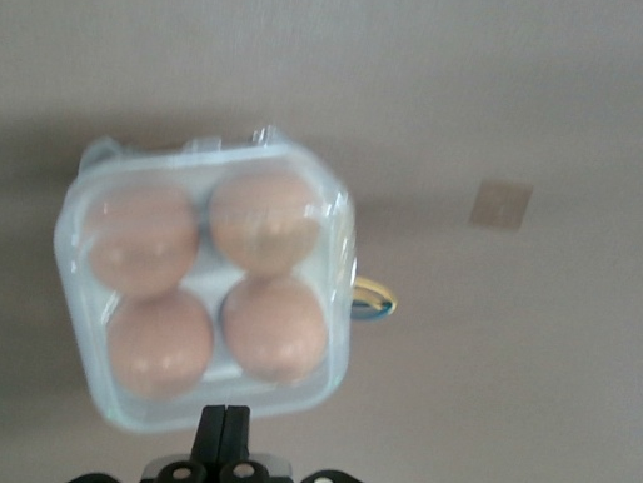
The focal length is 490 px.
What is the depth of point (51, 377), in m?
0.236
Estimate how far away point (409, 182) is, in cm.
23.0
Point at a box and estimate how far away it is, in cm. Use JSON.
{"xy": [74, 273], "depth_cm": 18.3}
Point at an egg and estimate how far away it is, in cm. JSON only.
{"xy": [273, 323], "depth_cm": 18.5}
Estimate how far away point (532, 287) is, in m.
0.263
